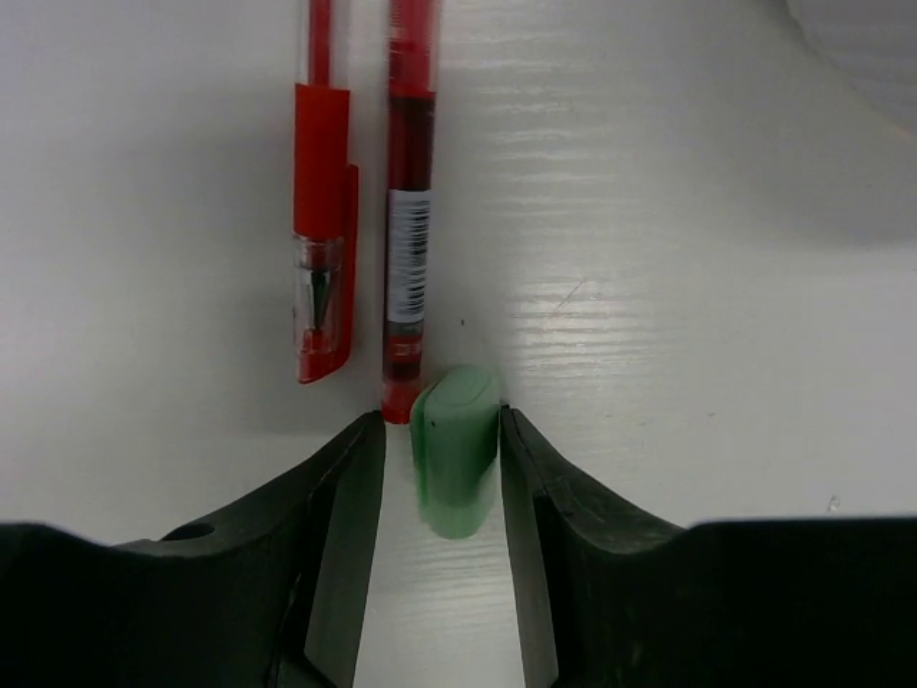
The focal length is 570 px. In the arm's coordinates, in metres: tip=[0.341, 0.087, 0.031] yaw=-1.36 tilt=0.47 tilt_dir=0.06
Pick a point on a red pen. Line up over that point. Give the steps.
Red pen: pixel (411, 43)
Going straight down, the gripper lands at: (441, 421)
Gap right in the image ≈ -0.003 m
Gap up in the image ≈ 0.088 m
Image right, in the arm's axes = (cos(yaw), sin(yaw)) = (cos(-1.36), sin(-1.36)) = (0.209, -0.978)
Image up, in the arm's axes = (-sin(yaw), cos(yaw)) = (0.978, 0.209)
Move = gap right × image right + gap up × image up = -0.003 × (0.209, -0.978) + 0.088 × (0.978, 0.209) = (0.085, 0.021) m
Goal = tip + move = (0.341, 0.087) + (0.085, 0.021) = (0.426, 0.108) m
Distance to move = √(0.085² + 0.021²) = 0.088 m
Lined up already (within 0.02 m)? 0.088 ≥ 0.02, so no
